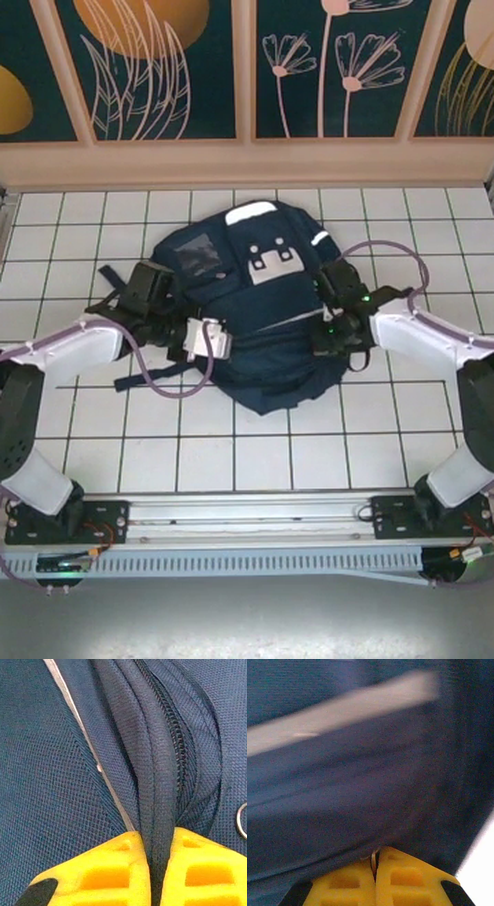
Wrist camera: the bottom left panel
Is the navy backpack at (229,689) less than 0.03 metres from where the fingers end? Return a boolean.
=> false
